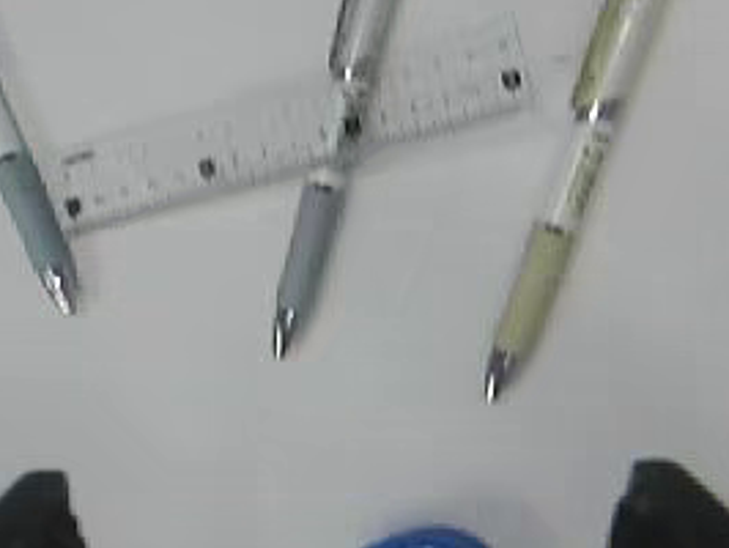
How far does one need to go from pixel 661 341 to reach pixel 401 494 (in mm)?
89

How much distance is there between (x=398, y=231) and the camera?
0.402 metres

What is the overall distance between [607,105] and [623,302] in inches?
2.22

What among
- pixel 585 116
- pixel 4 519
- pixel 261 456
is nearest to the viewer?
pixel 4 519

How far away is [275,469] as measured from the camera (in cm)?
41.3

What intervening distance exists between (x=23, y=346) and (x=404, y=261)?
0.130 metres

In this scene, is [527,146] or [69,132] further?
[69,132]

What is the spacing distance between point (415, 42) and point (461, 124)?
0.029m

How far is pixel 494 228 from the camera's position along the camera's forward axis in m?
0.394

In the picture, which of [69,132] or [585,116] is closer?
[585,116]

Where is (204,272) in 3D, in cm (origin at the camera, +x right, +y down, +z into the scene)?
(-5.0, 0.0, 41.9)

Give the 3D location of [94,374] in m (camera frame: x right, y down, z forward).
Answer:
(-0.086, 0.032, 0.429)

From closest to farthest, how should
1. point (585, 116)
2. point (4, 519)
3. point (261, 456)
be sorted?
point (4, 519), point (585, 116), point (261, 456)

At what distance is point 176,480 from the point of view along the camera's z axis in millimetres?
422

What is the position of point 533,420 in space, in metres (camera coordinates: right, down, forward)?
(0.049, 0.042, 0.392)

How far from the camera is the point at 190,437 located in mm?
421

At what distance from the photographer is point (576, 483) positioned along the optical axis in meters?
0.389

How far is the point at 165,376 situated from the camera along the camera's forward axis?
423 millimetres

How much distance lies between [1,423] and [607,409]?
0.638 feet

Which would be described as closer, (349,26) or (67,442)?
(349,26)

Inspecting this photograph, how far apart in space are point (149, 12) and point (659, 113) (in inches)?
6.39

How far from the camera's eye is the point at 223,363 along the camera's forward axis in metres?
0.417

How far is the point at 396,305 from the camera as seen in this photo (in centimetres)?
40.3
